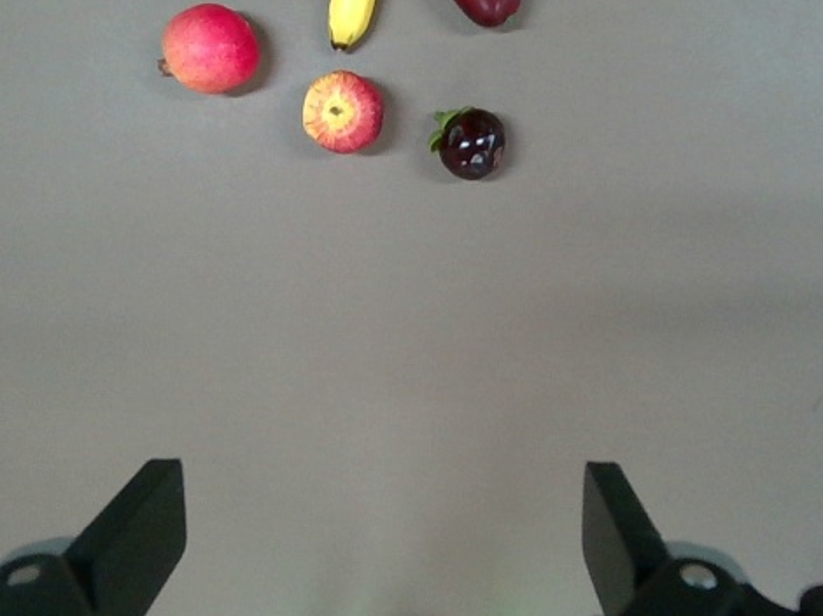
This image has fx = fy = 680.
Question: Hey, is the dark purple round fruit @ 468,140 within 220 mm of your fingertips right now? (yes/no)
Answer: No

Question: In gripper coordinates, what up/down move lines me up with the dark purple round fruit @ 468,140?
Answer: Up by 109 mm

